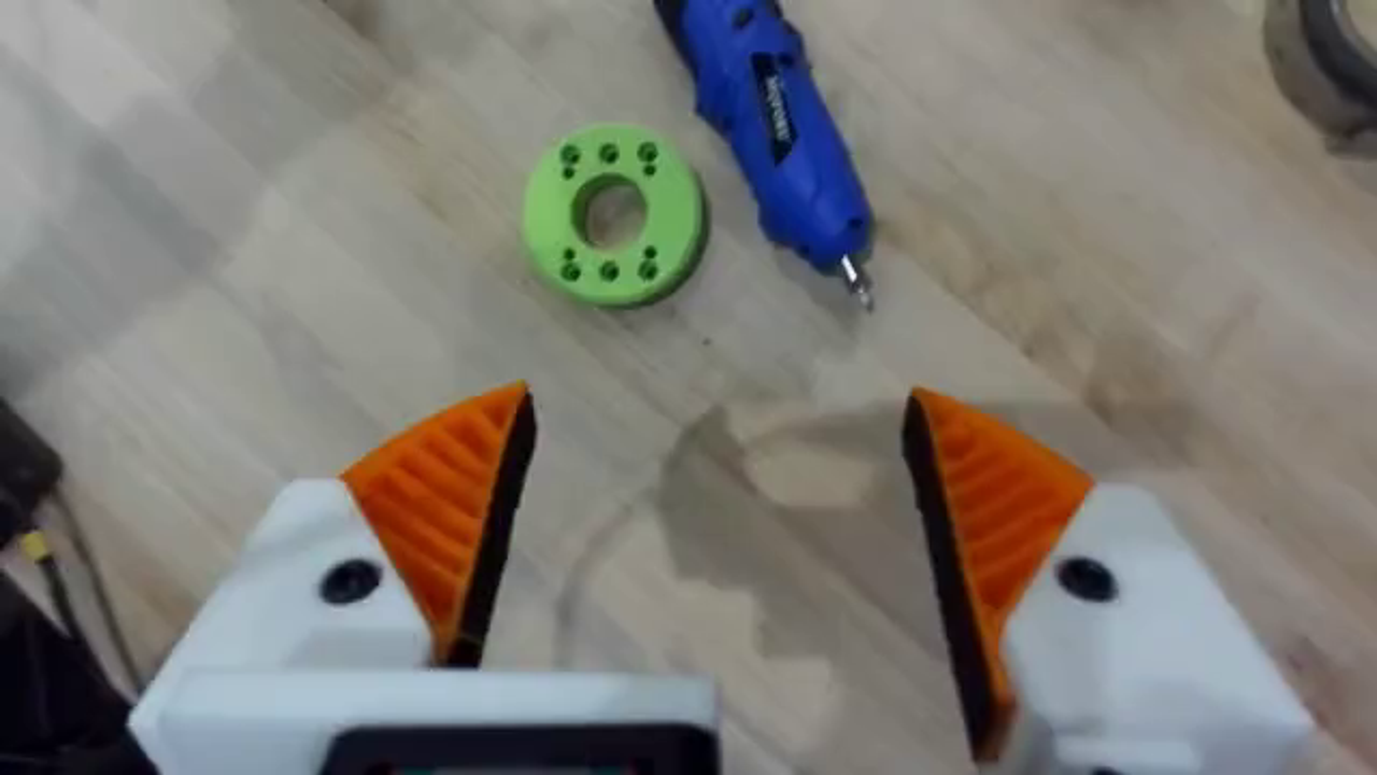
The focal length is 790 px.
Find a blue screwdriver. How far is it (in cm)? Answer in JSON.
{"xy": [739, 41], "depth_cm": 34.9}
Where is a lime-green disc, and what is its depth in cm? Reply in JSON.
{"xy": [609, 153], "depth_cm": 38.4}
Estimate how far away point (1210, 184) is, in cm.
36.0
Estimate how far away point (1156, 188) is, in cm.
36.3
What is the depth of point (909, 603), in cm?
37.4
